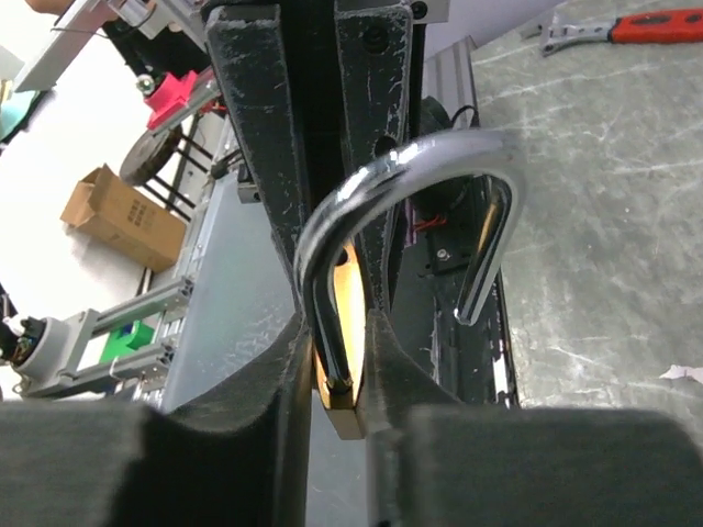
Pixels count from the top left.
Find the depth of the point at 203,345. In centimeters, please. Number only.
68.8
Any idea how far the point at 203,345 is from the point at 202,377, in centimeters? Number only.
5.3
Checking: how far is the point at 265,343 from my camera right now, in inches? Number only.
23.9
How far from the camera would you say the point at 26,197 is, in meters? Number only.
2.460
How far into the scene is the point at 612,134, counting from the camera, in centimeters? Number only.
45.6
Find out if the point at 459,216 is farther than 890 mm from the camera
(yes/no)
No
